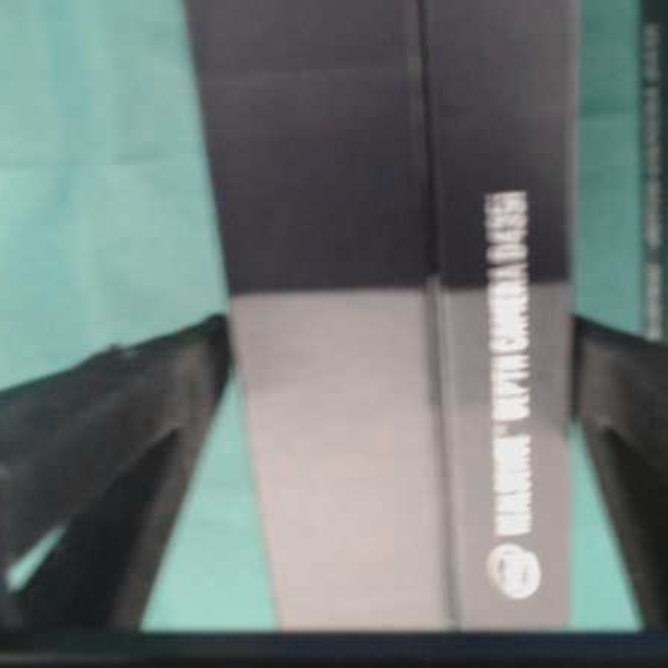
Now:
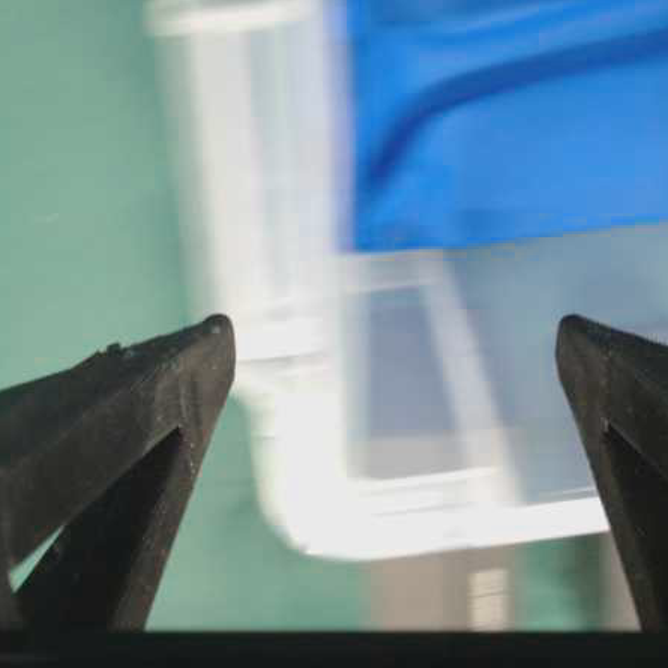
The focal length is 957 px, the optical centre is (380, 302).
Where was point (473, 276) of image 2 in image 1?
out of view
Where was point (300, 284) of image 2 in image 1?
out of view
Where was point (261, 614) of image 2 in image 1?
hidden
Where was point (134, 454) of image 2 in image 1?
on the gripper
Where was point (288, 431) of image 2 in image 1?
out of view
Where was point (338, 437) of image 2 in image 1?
out of view
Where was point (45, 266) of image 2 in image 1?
out of view
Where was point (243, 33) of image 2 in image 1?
out of view
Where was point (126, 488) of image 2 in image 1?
on the gripper
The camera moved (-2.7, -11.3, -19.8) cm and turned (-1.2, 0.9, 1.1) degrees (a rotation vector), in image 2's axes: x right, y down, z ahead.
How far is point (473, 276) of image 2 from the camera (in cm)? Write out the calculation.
Same point in image 1: out of view, so can't triangulate
Depth ≈ 37.3 cm
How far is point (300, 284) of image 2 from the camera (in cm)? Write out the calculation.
Same point in image 1: out of view, so can't triangulate
Depth ≈ 20.0 cm
